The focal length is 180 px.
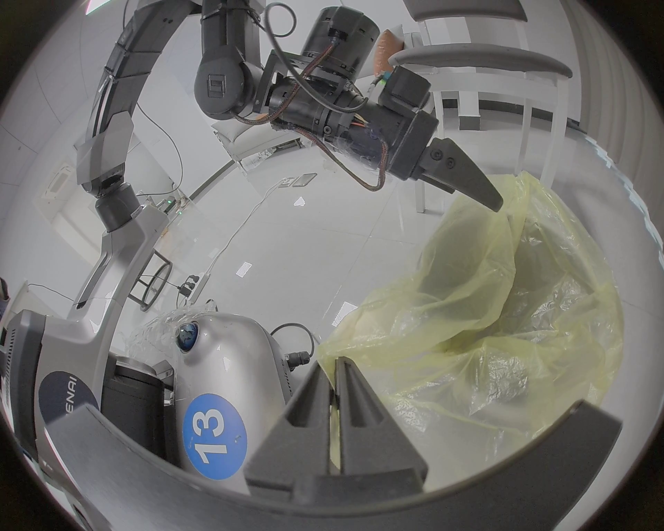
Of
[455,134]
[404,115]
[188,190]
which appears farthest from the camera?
[188,190]

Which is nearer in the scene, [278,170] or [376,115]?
[376,115]

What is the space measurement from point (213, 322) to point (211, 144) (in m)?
4.045

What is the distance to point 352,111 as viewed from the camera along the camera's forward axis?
107 millimetres

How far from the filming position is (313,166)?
1.126m

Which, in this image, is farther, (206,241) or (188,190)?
(188,190)

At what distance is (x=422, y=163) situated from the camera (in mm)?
102

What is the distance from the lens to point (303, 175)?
3.523ft

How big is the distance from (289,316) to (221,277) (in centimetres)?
48.0

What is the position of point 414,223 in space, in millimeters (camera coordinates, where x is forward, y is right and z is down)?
(516, 257, -131)

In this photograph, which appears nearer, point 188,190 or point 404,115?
point 404,115

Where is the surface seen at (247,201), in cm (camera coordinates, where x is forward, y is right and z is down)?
(121.3, -62.9, -48.1)

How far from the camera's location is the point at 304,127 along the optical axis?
134mm

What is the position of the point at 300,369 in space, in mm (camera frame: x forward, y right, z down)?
(393, -77, 251)

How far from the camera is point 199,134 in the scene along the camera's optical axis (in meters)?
2.394

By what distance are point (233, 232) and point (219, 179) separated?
251.1cm

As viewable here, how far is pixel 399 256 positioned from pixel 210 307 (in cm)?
72.7

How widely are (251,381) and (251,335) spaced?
6.3 centimetres

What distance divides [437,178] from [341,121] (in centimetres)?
8.4

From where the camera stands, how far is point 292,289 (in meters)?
0.543

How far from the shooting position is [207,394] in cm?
15.2

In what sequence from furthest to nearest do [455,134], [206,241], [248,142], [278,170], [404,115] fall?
[248,142] → [278,170] → [206,241] → [455,134] → [404,115]

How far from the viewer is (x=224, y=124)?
5.630ft
